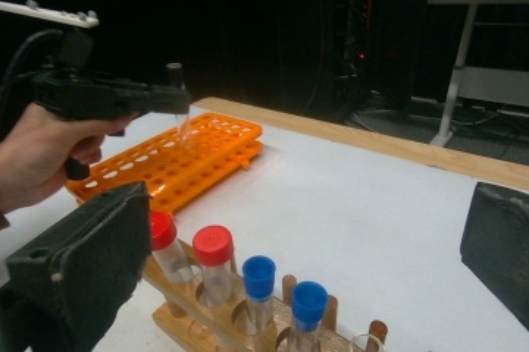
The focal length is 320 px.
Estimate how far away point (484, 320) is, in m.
0.252
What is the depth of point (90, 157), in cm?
33.1
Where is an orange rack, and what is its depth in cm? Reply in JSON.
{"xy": [178, 170], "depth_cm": 38.8}
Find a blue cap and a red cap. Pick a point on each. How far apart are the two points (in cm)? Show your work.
Blue cap: at (259, 266), depth ≈ 15.9 cm
Red cap: at (213, 247), depth ≈ 16.3 cm
Gap across the image ≈ 2.5 cm
Depth gap = 16.3 − 15.9 = 0.4 cm
Total distance = √(gap across the image² + depth gap²) = √(2.5² + 0.4²) = 2.5 cm
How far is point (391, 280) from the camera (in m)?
0.290
